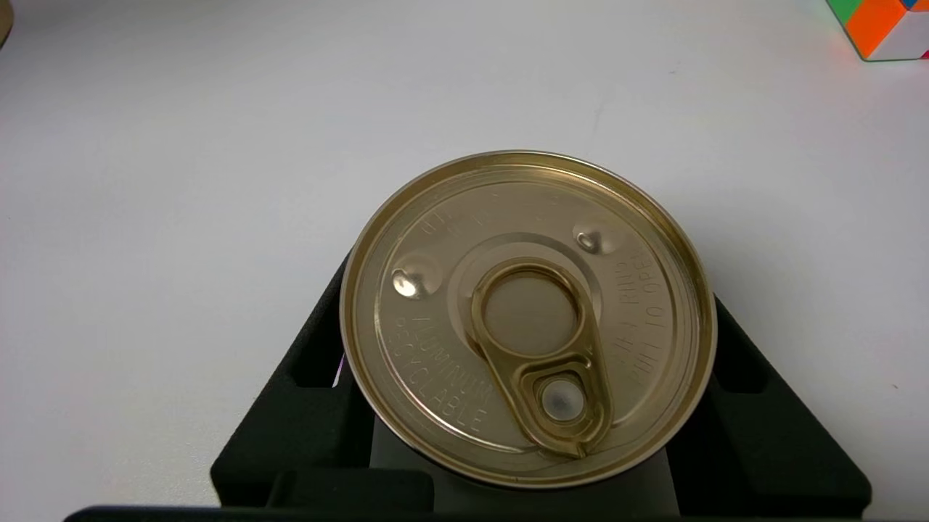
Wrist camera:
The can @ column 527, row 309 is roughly 7.2 cm across.
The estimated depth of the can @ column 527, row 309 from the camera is 9.2 cm.
